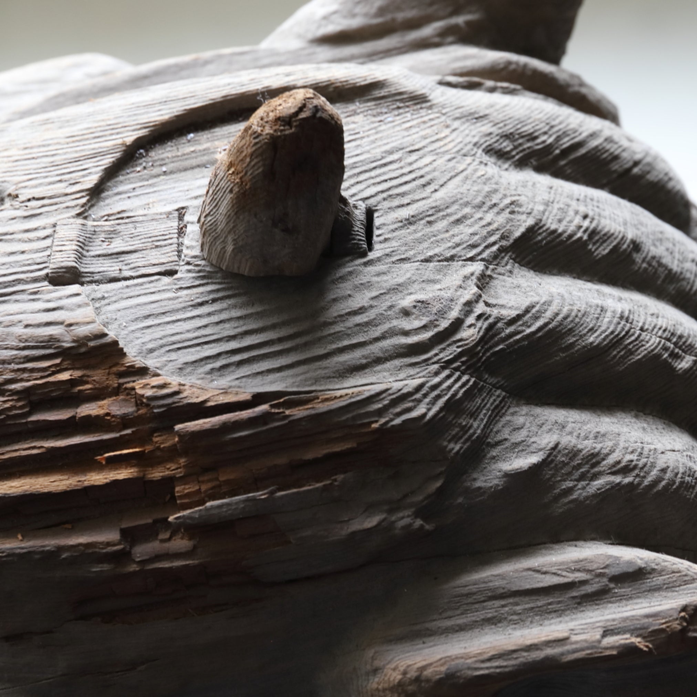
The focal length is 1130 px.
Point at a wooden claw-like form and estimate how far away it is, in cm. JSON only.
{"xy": [277, 189], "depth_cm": 45.5}
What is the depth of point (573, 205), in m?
0.567
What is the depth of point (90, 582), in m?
0.469
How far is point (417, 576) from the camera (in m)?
0.482
